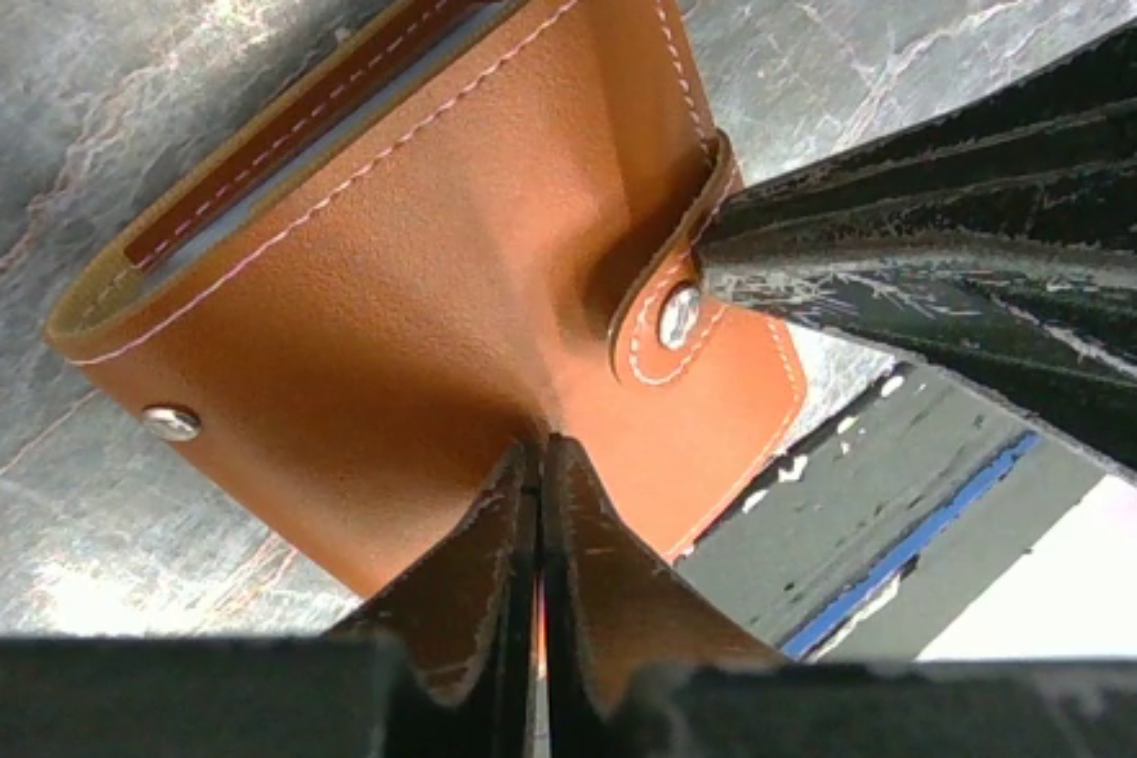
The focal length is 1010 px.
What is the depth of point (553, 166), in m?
0.126
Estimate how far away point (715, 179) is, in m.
0.140
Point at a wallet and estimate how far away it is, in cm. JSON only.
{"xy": [424, 269], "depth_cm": 12.2}
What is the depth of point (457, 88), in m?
0.113
